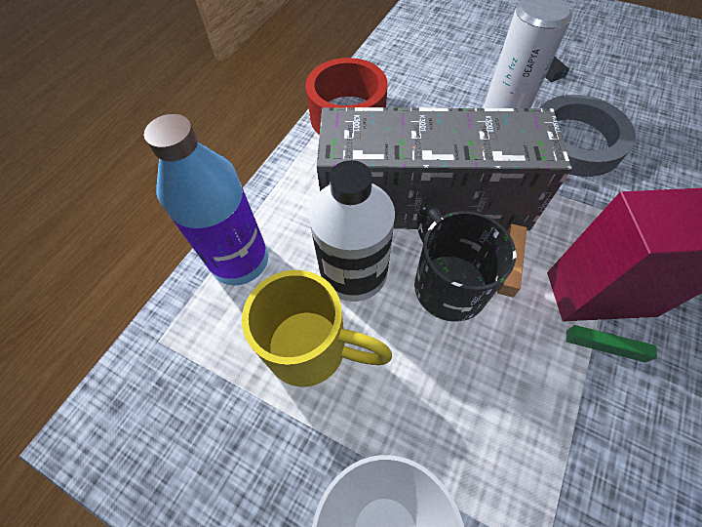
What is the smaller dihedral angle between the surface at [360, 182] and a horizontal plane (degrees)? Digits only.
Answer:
0
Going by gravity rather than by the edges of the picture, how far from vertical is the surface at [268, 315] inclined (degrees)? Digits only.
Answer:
0
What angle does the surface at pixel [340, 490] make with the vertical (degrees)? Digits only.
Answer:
35
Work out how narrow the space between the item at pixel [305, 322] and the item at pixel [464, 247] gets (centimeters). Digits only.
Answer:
6.5
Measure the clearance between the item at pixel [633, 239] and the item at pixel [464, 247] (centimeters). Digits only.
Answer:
6.0
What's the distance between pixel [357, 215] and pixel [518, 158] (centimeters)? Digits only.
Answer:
15.9
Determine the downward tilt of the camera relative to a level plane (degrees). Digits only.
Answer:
61
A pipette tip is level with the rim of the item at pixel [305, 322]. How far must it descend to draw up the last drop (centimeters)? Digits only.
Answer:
7.7
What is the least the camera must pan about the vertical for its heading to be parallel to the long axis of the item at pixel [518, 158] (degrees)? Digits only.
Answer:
86
